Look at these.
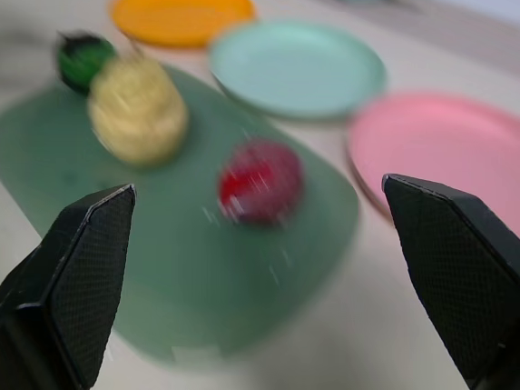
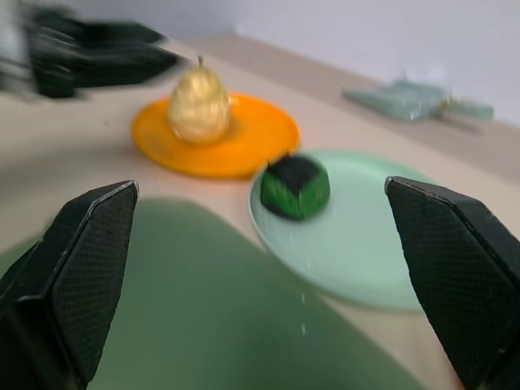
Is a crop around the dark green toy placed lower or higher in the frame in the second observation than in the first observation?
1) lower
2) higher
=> 1) lower
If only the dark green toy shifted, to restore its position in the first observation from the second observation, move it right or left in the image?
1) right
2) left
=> 2) left
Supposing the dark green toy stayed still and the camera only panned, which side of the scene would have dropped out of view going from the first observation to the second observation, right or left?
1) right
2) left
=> 1) right
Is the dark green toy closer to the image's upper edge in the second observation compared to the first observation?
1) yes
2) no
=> 2) no
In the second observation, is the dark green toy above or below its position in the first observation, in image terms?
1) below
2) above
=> 1) below
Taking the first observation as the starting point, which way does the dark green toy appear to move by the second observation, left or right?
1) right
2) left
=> 1) right
